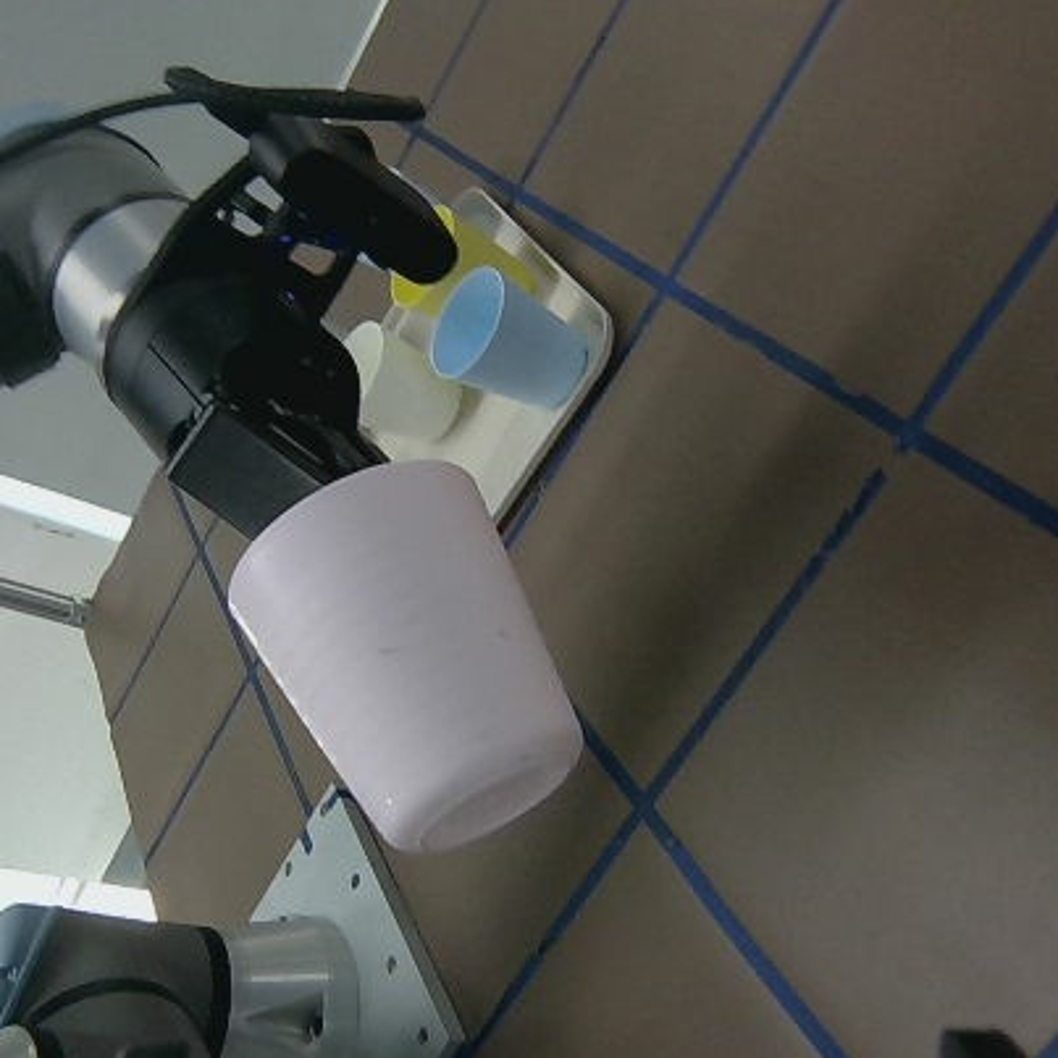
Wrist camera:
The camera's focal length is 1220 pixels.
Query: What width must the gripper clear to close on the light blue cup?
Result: The light blue cup: about 5.7 centimetres.
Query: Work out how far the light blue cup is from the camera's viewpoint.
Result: 65.7 centimetres from the camera.
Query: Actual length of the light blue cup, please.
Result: 8.6 centimetres or so.
